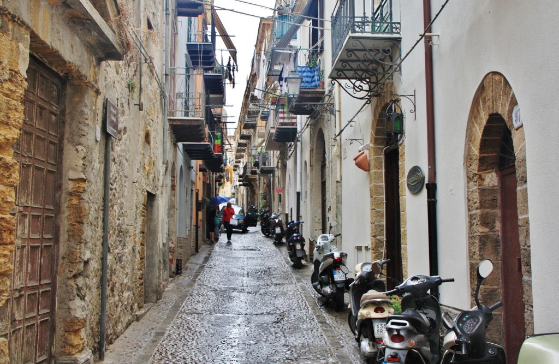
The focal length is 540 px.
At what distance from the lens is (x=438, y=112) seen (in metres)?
6.53

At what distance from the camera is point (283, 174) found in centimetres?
2673

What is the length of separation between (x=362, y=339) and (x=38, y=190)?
3.66m

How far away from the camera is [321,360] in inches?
244

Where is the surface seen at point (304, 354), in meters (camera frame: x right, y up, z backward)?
(0.30, -2.05, -6.48)

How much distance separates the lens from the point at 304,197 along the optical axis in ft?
58.6

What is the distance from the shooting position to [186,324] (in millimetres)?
8047

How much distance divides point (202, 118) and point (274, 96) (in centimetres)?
1115

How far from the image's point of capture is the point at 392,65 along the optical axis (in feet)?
25.6

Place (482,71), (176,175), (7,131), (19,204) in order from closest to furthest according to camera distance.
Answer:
(7,131), (19,204), (482,71), (176,175)

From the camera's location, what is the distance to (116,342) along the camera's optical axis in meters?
6.75

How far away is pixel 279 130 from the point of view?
19312mm

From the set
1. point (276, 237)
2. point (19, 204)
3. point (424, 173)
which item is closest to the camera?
point (19, 204)

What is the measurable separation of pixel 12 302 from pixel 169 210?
8.37 meters

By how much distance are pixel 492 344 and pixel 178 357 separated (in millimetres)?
3674

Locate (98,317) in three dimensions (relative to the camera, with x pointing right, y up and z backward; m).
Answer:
(-2.00, -1.50, -6.01)

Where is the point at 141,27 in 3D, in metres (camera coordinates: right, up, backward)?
(-2.08, 2.34, -8.21)

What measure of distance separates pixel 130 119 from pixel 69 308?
316 centimetres

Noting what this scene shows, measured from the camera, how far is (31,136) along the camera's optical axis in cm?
456

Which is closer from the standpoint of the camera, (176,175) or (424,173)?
(424,173)

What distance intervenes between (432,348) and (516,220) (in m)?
1.49

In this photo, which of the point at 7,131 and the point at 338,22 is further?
the point at 338,22

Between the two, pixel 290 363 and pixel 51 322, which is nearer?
pixel 51 322
